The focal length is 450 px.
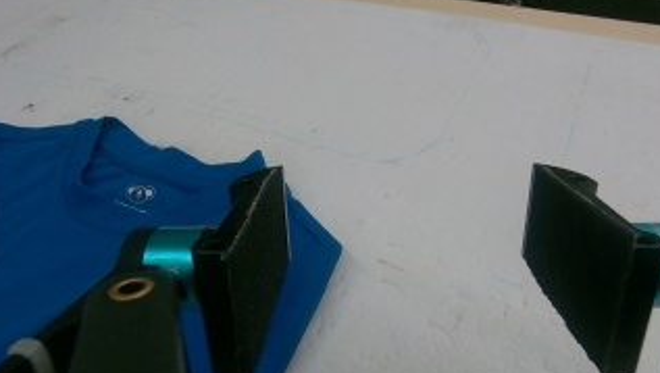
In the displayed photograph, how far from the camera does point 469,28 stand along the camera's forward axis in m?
0.37

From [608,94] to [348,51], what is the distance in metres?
0.19

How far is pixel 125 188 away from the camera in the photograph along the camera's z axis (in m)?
0.27

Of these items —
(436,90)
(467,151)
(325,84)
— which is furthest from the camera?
(325,84)

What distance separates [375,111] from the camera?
29.9cm

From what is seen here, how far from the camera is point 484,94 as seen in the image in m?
0.30

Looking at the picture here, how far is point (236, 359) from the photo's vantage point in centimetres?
7.9

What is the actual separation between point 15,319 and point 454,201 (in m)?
0.21

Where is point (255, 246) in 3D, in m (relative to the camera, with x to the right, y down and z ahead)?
(-0.014, 0.011, 0.086)

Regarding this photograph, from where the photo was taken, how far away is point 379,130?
284 mm

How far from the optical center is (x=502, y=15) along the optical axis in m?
0.38

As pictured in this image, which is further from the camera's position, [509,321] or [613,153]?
[613,153]

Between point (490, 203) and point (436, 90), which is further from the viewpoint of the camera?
point (436, 90)

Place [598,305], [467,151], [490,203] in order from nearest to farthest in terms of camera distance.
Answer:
[598,305]
[490,203]
[467,151]

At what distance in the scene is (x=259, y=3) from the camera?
1.502 ft

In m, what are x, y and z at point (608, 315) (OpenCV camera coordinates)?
(0.047, 0.022, 0.072)

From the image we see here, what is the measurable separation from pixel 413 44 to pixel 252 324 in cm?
31.9

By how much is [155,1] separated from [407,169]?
0.38m

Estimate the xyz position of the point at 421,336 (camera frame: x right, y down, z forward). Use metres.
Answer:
(0.038, 0.061, 0.181)

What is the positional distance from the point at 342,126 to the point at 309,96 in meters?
0.04

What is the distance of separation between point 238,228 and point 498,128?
227mm

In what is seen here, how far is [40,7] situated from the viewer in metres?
0.52

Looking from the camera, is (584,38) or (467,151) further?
(584,38)
